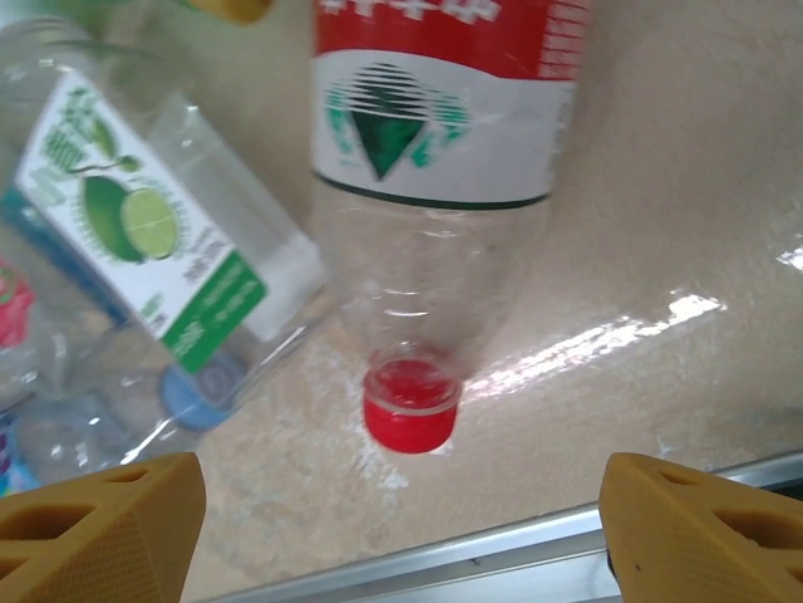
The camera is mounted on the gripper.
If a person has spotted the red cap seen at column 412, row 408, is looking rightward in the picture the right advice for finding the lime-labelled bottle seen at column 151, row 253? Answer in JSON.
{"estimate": "no"}
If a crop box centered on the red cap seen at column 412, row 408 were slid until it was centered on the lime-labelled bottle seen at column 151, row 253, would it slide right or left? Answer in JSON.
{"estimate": "left"}
